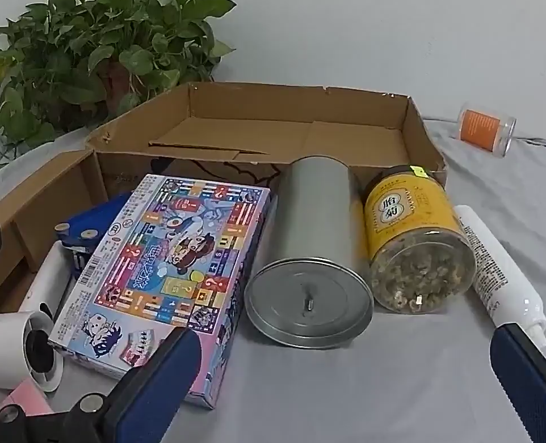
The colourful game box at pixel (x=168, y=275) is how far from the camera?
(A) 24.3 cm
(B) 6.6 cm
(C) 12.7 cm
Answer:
A
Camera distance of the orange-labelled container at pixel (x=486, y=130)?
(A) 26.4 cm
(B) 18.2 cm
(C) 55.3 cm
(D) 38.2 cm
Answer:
C
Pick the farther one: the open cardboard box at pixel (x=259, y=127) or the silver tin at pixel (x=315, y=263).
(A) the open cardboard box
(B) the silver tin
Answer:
A
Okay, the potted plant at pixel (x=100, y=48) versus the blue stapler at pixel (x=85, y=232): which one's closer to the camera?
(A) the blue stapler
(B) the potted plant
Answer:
A
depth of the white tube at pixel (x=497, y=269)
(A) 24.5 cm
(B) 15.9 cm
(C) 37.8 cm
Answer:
A
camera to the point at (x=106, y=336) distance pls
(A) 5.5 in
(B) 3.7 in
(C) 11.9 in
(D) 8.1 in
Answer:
D
